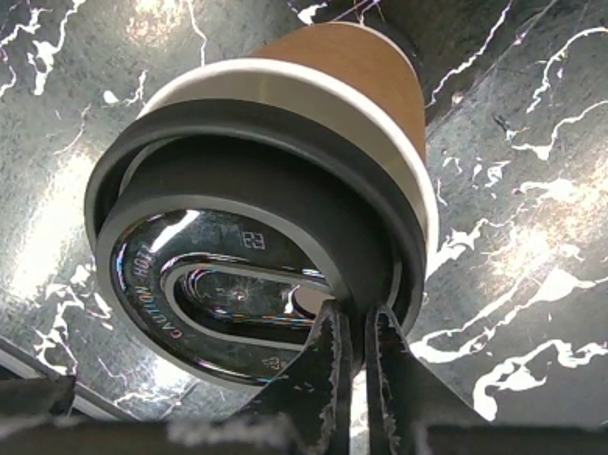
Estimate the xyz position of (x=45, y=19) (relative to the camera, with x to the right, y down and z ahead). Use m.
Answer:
(-0.104, -0.085, 0.259)

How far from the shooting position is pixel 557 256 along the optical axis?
253 millimetres

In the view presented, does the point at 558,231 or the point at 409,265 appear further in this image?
the point at 558,231

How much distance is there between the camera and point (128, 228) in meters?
0.139

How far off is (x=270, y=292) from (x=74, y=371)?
0.931 ft

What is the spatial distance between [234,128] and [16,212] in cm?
23.7

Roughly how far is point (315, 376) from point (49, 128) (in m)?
0.236

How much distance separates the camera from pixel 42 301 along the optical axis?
35.9 cm

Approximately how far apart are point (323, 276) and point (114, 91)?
6.80 inches

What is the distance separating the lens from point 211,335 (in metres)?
0.158

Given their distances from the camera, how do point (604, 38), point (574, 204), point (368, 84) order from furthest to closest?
1. point (574, 204)
2. point (604, 38)
3. point (368, 84)

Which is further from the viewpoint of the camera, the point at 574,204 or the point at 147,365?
the point at 147,365

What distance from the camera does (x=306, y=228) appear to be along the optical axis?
12.5 centimetres

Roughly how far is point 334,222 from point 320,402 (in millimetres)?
50

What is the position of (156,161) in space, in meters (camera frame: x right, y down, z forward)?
(-0.033, -0.015, 0.140)

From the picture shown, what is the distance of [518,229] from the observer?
0.824 ft

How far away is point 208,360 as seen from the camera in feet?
0.559

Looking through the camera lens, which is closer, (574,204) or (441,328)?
(574,204)

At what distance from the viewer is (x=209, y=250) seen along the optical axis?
0.141 meters

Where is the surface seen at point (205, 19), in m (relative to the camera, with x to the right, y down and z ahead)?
(-0.038, -0.080, 0.240)

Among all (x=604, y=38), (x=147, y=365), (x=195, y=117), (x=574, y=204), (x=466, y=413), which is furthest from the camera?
(x=147, y=365)

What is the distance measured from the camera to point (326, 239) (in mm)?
127
